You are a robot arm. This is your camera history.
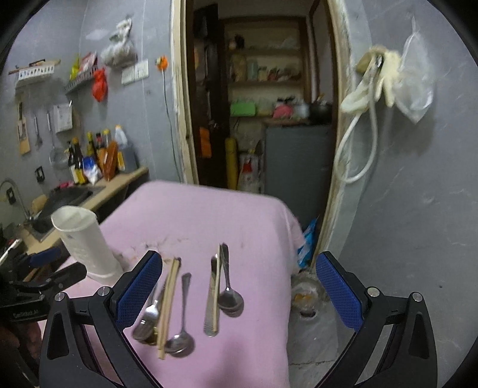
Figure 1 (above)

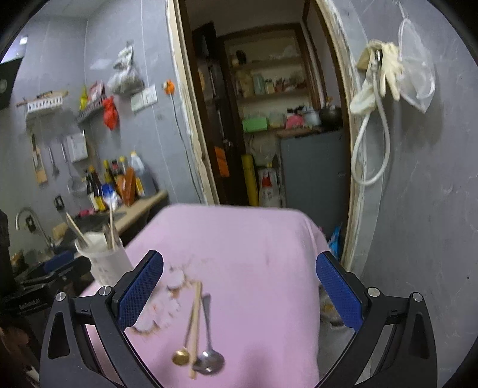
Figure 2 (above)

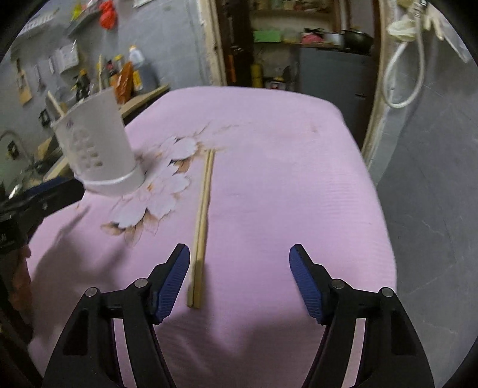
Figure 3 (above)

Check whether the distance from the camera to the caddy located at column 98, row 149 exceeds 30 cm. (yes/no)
no

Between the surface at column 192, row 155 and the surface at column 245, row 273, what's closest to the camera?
the surface at column 245, row 273

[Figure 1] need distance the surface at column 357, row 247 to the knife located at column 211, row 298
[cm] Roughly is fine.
77 cm

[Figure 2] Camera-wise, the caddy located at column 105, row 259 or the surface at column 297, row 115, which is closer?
the caddy located at column 105, row 259

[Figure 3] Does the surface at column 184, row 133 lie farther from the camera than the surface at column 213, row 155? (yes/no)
yes

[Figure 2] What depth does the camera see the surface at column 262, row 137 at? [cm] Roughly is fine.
195 cm

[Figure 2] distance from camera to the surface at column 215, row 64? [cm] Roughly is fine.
130 cm

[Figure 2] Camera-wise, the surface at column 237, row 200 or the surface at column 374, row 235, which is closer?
the surface at column 374, row 235

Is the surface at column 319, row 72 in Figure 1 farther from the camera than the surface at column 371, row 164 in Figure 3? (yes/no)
yes

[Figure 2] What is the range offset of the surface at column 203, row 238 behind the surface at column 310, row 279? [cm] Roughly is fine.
17 cm

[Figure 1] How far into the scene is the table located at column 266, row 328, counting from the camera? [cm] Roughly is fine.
21 cm

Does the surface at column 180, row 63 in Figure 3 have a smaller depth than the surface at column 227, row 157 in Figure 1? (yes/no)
yes

